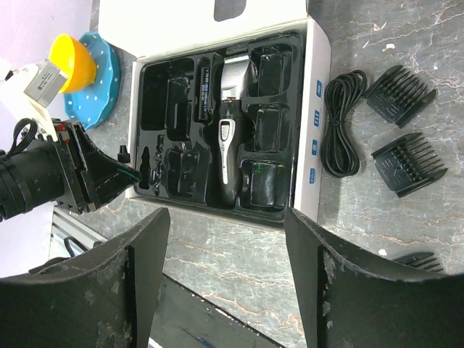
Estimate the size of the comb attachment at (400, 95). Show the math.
Actual size: about 4.9 cm
Edge pixels: (381, 76), (417, 112)
Size in the image = sqrt((417 - 381)^2 + (112 - 76)^2) = 51 px
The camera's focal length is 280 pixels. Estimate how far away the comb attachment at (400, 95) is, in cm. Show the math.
Depth = focal length * actual size / size in the image = 280 * 4.9 / 51 = 26.9 cm
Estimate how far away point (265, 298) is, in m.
0.355
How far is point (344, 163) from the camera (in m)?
0.287
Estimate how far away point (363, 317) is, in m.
0.063
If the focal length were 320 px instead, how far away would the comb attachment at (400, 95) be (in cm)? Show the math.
Depth = focal length * actual size / size in the image = 320 * 4.9 / 51 = 30.7 cm
